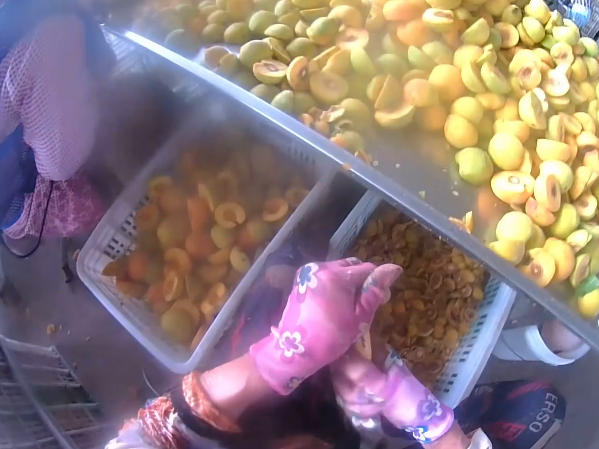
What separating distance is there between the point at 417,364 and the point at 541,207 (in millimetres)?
401

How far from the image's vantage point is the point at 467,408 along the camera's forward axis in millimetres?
364

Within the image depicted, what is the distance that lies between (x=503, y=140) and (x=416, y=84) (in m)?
0.168

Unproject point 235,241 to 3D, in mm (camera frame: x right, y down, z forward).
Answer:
(-137, 35, 655)

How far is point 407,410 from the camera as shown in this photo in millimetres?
237

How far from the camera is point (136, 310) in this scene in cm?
61.1

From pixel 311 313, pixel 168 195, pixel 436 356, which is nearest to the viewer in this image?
pixel 311 313

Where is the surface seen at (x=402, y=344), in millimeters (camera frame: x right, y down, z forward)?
(207, 251, 592)

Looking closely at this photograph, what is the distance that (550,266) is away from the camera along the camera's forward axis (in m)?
0.337

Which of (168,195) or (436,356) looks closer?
(436,356)

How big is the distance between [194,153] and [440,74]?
55.4cm

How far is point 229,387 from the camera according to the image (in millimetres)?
251

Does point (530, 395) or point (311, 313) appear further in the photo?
point (530, 395)

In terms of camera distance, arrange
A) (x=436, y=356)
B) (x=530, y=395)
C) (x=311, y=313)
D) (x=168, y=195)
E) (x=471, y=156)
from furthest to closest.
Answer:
(x=168, y=195) → (x=436, y=356) → (x=471, y=156) → (x=530, y=395) → (x=311, y=313)

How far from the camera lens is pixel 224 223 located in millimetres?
629

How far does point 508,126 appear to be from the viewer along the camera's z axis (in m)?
0.409

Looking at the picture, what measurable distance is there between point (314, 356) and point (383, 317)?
40.2 centimetres

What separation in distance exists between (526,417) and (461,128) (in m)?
0.442

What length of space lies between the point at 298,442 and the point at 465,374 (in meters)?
0.326

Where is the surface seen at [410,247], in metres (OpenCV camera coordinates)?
(0.257, 0.053, 0.694)

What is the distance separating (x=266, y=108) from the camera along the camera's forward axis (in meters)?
0.442

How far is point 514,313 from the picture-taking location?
0.475 meters
